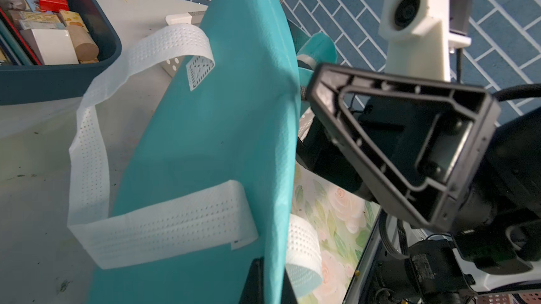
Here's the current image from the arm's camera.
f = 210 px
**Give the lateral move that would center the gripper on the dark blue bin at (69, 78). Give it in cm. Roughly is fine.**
Left: 22cm.

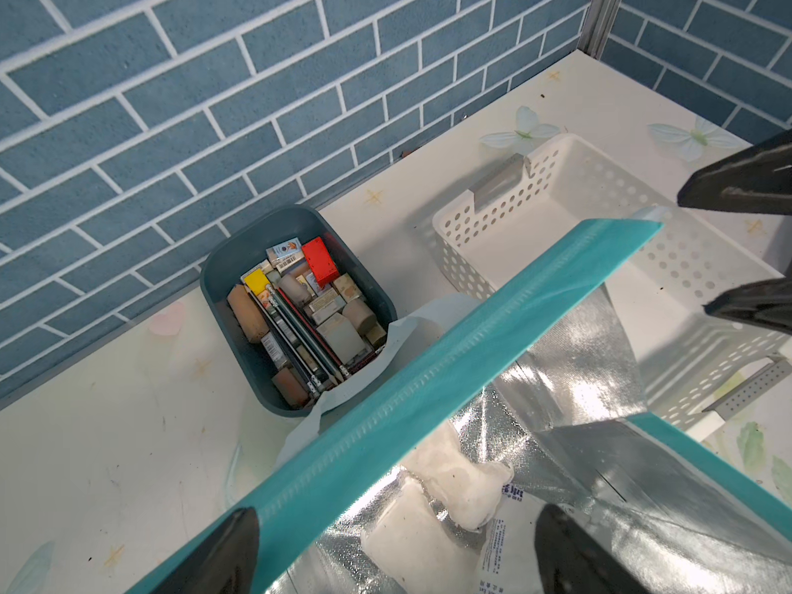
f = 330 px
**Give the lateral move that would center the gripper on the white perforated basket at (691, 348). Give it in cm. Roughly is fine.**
Right: 33cm.

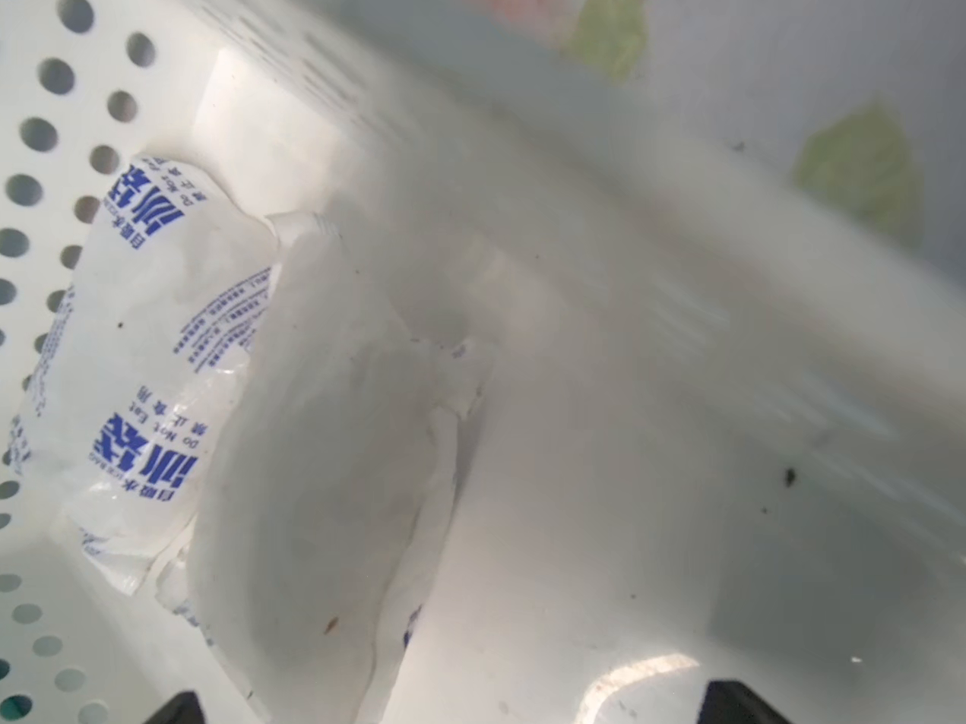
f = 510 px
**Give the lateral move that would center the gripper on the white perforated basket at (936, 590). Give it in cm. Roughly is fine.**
Right: 9cm.

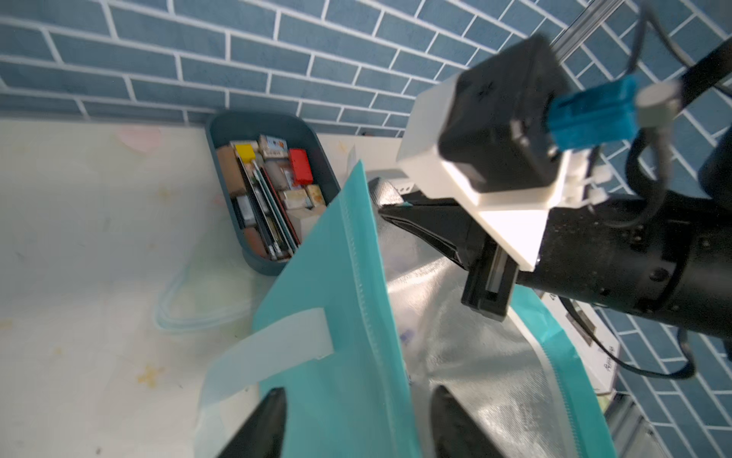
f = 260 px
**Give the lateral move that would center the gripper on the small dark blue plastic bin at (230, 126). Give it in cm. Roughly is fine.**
Left: 20cm.

